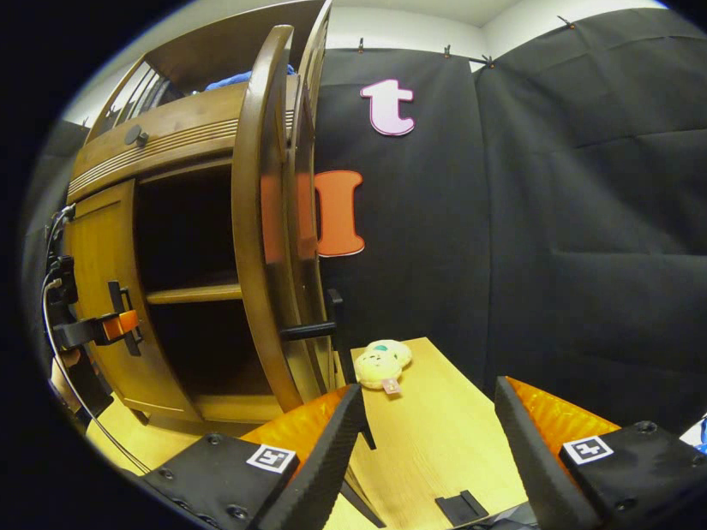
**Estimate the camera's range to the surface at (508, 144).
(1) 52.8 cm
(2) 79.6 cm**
(2) 79.6 cm

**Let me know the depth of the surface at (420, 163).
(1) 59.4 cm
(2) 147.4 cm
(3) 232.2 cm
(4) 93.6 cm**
(4) 93.6 cm

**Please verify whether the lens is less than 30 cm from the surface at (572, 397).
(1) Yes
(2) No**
(2) No

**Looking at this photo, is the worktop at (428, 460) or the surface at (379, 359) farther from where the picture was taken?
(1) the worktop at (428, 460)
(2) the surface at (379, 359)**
(2) the surface at (379, 359)

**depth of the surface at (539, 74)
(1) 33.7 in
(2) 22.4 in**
(2) 22.4 in

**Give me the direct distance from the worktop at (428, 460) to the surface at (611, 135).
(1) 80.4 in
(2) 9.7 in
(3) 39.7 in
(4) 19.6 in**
(3) 39.7 in

